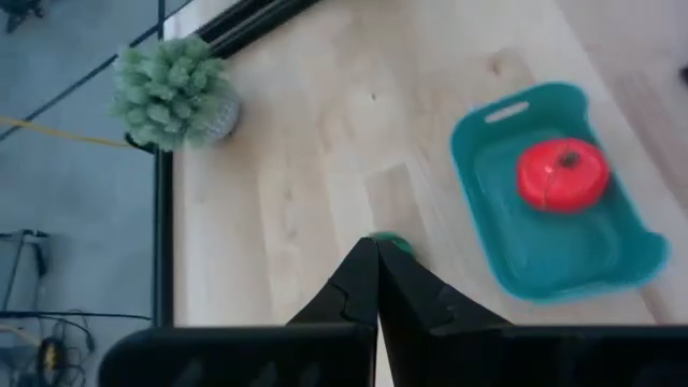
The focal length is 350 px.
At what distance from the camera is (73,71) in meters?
2.930

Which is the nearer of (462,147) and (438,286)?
(438,286)

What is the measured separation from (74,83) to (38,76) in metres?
0.758

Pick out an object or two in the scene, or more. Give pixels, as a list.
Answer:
- watermelon (404,243)

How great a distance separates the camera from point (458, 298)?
0.068 metres

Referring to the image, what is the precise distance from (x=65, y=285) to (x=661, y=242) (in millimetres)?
2801

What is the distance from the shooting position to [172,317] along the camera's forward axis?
1.488 ft

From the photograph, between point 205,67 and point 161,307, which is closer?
point 205,67

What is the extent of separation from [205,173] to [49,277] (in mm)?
2524

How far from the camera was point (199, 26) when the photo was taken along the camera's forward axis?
23.47 inches

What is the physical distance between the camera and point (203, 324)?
429 millimetres

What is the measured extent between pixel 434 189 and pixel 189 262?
0.338 metres

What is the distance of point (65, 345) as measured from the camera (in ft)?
6.535

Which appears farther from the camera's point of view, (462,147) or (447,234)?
(447,234)

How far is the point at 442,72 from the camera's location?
0.373 metres

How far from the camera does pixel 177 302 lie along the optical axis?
458 millimetres

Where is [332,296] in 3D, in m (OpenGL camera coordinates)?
(-0.003, -0.020, -0.069)

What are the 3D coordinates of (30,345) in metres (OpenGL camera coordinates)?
(-1.932, -0.911, -2.108)
